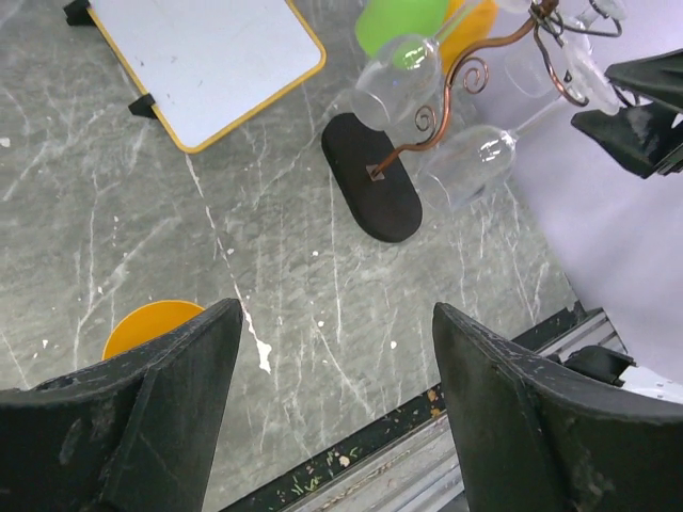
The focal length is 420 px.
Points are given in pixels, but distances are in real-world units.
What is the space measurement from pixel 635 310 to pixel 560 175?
278mm

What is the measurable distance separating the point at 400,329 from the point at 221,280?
24.7 centimetres

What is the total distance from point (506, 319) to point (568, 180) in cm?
31.1

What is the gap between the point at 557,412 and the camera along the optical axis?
0.07m

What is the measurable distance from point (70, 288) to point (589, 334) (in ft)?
2.61

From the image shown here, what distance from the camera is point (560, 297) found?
29.57 inches

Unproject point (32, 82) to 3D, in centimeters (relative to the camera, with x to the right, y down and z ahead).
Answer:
(-35.0, -20.1, 47.0)

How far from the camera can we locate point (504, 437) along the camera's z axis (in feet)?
0.29

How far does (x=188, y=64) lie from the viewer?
1.638 ft

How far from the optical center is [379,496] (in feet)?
1.55

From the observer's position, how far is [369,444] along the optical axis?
506mm

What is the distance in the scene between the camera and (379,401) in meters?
0.52

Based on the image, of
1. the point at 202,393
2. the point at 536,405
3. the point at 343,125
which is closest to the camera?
the point at 536,405

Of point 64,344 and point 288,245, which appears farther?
point 288,245

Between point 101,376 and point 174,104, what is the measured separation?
1.598 ft

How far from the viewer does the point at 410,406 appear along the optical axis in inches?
21.56

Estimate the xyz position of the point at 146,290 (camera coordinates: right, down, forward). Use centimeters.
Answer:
(-20.7, 3.4, 44.5)

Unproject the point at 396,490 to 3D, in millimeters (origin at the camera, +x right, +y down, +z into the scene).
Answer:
(66, 271, 485)

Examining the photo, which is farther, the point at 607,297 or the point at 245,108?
the point at 607,297

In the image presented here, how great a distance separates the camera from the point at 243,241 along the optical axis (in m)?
0.52

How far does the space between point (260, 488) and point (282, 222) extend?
0.31 metres

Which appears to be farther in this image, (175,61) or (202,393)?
(175,61)

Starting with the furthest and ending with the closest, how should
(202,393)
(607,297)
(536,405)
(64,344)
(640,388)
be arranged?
(607,297)
(640,388)
(64,344)
(202,393)
(536,405)
